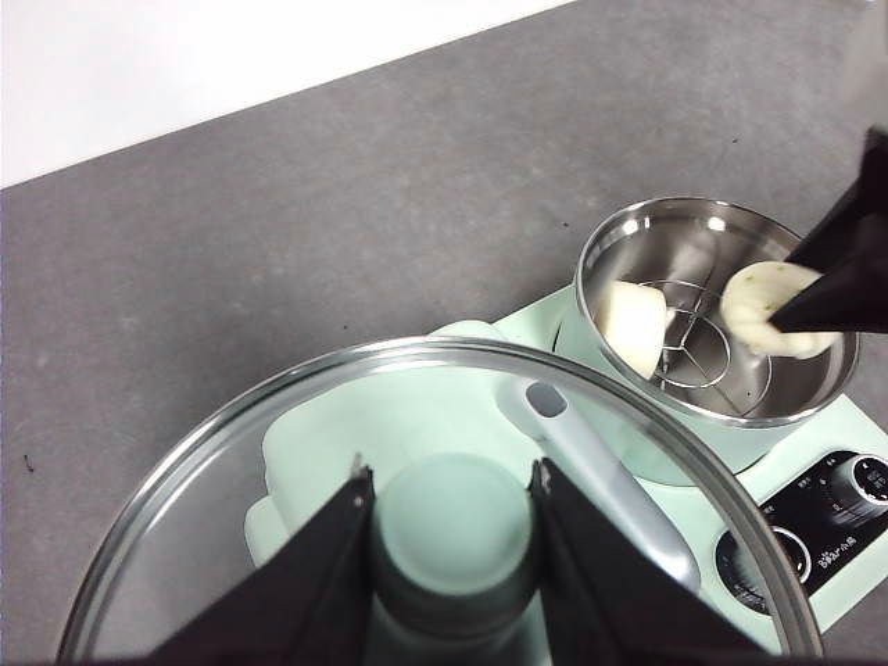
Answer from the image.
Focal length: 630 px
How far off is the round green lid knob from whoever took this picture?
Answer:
93 mm.
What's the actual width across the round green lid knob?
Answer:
25 mm.
